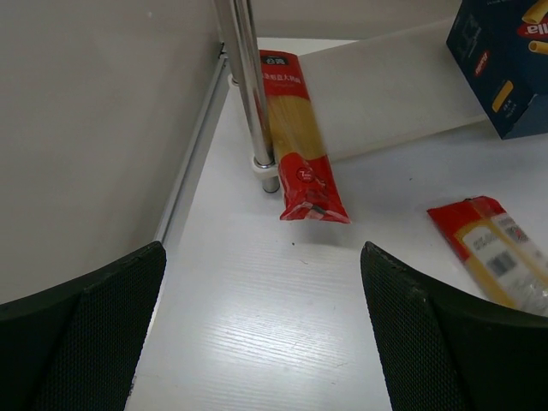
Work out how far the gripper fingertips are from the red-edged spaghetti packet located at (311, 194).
8.4 inches
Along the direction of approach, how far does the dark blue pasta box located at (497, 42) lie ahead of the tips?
13.0 inches
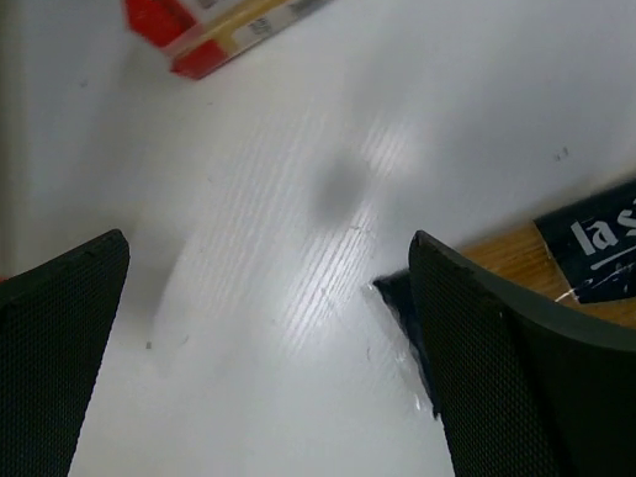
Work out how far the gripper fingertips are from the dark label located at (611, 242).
7.4 inches
